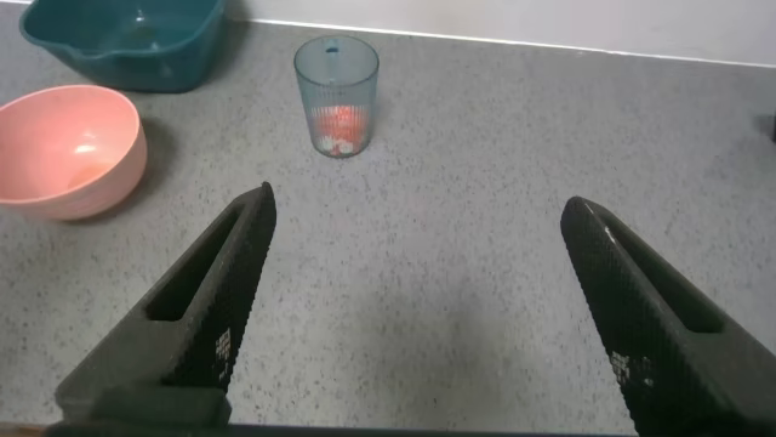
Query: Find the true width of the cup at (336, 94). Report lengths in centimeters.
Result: 7.4 centimeters
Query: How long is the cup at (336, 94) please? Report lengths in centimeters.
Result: 12.9 centimeters
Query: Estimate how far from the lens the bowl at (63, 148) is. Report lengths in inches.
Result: 16.3 inches
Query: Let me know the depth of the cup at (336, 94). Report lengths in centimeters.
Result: 37.6 centimeters
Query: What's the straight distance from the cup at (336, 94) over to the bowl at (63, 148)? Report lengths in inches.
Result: 11.8 inches
